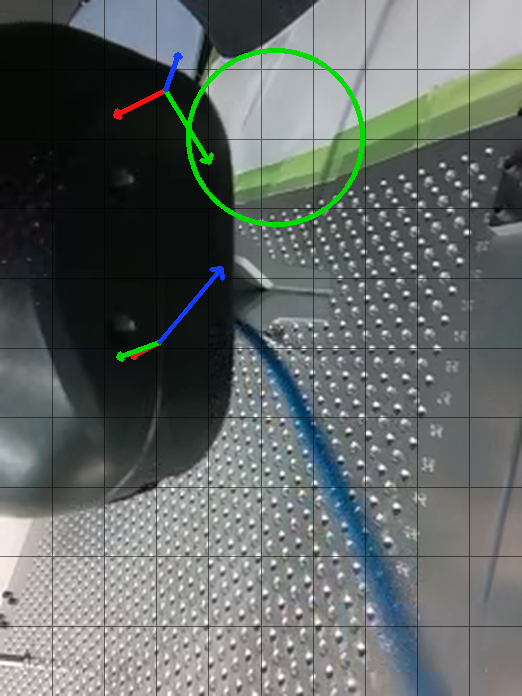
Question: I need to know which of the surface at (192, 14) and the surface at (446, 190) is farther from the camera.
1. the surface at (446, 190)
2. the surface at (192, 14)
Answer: 2. the surface at (192, 14)

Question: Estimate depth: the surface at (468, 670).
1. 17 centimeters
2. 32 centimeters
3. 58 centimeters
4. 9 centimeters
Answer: 2. 32 centimeters

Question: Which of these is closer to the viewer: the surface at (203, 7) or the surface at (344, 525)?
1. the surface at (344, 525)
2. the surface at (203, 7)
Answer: 1. the surface at (344, 525)

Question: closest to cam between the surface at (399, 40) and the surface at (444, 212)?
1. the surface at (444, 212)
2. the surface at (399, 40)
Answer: 1. the surface at (444, 212)

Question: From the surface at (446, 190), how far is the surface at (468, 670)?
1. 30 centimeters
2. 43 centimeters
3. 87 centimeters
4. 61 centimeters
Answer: 1. 30 centimeters

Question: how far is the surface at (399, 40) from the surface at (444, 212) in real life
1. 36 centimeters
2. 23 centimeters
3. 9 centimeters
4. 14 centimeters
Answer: 2. 23 centimeters

